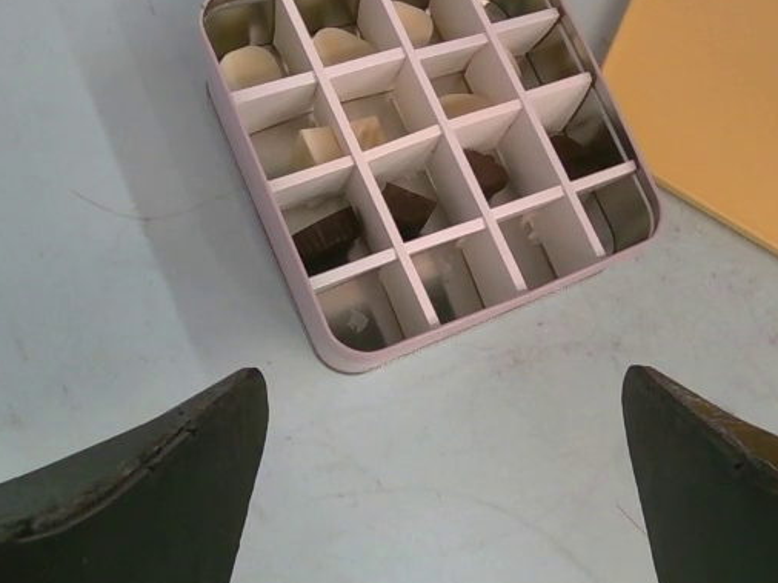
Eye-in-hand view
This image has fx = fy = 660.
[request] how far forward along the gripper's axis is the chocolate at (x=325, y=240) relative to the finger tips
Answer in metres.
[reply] 0.143 m
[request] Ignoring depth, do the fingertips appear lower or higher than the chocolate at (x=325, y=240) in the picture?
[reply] Lower
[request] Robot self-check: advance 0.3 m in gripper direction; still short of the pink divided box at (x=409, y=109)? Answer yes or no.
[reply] No
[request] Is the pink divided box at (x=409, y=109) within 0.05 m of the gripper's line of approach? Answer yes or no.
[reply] No
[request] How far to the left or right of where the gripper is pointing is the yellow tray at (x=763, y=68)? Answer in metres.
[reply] 0.215 m right
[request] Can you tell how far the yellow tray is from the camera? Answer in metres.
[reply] 0.448 m
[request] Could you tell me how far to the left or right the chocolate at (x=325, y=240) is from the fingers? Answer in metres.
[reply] 0.059 m left
